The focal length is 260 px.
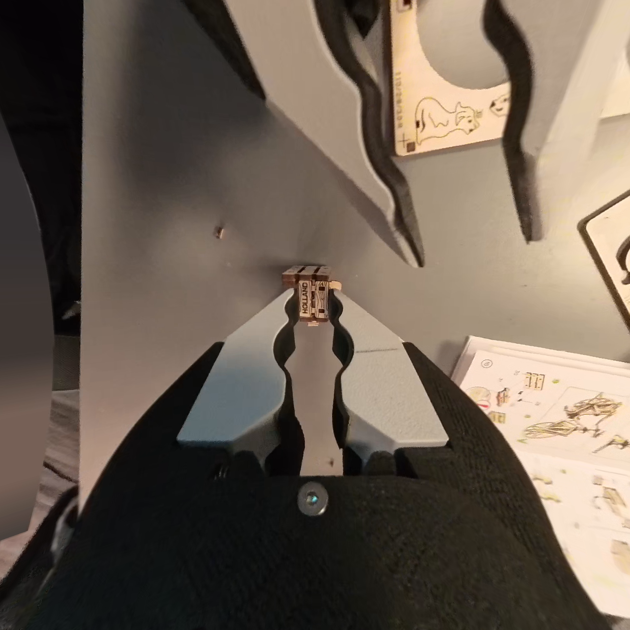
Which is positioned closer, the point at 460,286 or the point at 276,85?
the point at 276,85

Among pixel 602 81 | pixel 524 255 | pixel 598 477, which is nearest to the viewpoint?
pixel 602 81

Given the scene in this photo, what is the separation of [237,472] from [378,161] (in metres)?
0.083

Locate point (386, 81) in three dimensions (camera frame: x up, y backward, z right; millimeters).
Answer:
(117, -133, 36)

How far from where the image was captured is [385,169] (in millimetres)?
72

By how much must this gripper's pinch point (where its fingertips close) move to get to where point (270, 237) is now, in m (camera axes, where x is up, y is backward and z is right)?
(0.036, -0.016, -0.028)

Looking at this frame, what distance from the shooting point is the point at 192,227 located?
17.2cm

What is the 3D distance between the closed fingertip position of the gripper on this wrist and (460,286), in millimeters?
94

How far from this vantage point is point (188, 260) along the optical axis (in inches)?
7.14

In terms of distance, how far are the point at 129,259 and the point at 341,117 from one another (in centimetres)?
18.3

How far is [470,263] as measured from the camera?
162mm

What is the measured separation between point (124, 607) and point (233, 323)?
0.166 meters

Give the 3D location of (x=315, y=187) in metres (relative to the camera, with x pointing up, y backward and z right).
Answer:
(0.074, -0.155, 0.000)

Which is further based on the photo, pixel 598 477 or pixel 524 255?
pixel 598 477

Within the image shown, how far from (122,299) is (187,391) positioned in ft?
0.546

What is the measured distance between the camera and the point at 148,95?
14.6cm

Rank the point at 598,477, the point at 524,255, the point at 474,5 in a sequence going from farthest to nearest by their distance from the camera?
the point at 598,477 → the point at 524,255 → the point at 474,5

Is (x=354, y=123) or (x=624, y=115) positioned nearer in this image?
(x=354, y=123)

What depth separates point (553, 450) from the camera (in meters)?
0.202

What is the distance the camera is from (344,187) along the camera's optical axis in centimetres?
7.7

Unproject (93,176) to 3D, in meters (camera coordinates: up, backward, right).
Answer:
(0.087, -0.166, -0.140)

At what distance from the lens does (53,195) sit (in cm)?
24.9

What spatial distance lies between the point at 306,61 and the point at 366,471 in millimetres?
94

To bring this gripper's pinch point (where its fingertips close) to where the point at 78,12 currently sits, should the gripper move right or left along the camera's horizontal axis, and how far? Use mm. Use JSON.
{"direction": "left", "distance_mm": 184}

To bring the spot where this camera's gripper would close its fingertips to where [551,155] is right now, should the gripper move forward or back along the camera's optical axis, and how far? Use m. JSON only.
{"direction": "back", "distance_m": 0.099}

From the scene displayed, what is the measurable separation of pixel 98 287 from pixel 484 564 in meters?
0.252

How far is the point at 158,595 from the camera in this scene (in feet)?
0.129
